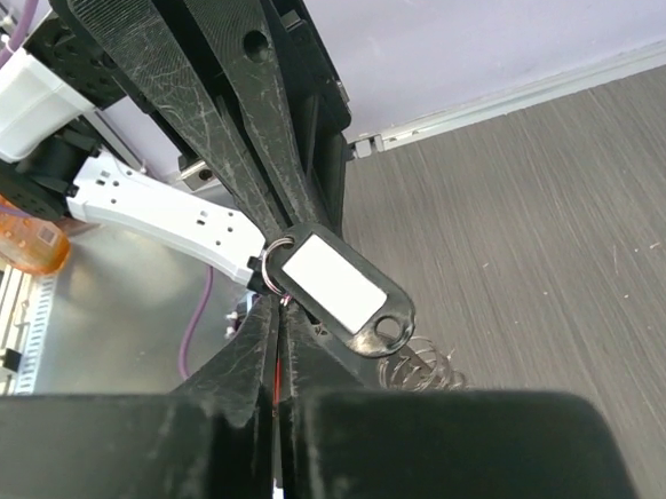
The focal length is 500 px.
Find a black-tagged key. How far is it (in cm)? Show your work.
Location: (330, 279)
Endpoints: (319, 318), (368, 261)
Apparent size = √((368 − 319)² + (318 − 261)²) = 75 px
True size ≈ 2.1 cm
Depth = focal length × true size / apparent size = 500 × 2.1 / 75 = 14.0 cm
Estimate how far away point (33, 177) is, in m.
0.452
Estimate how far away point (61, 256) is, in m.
0.811
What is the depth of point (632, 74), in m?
0.627
